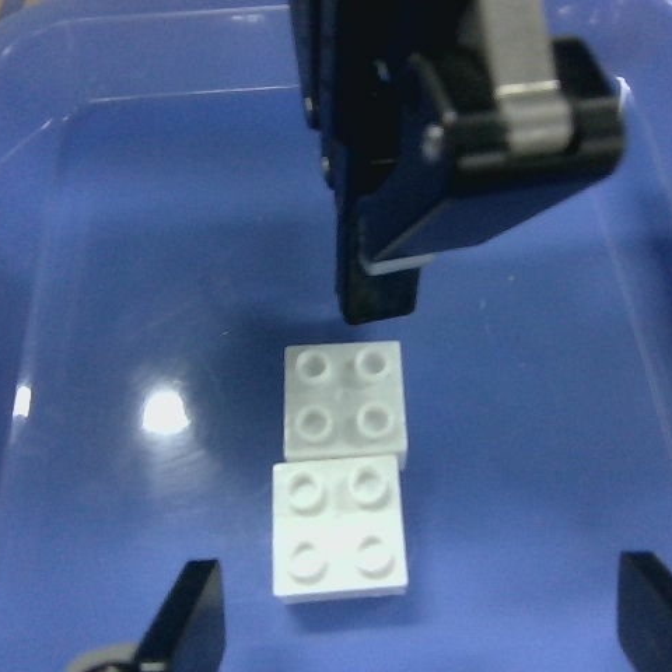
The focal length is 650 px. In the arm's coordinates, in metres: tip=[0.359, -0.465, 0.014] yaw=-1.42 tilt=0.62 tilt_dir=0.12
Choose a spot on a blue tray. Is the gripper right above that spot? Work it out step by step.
Blue tray: pixel (45, 280)
Going straight down, the gripper lands at: (413, 581)
Error right in the picture: about -0.118 m
Error up in the picture: about 0.096 m
Picture right, in the arm's axes = (cos(yaw), sin(yaw)) = (cos(-1.42), sin(-1.42)) = (0.150, -0.989)
Picture up, in the arm's axes = (-sin(yaw), cos(yaw)) = (0.989, 0.150)
Move = error right * picture right + error up * picture up = -0.118 * (0.150, -0.989) + 0.096 * (0.989, 0.150) = (0.077, 0.131) m
New position = tip + move = (0.359, -0.465) + (0.077, 0.131) = (0.436, -0.334) m
Length of the move = sqrt(0.077^2 + 0.131^2) = 0.152 m
Lined up (within 0.02 m)? 0.152 >= 0.02, so no
